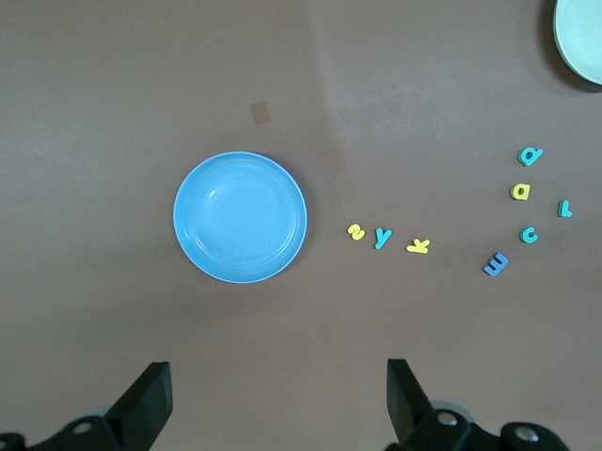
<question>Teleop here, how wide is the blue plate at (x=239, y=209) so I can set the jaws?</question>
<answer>around 19.7 centimetres</answer>
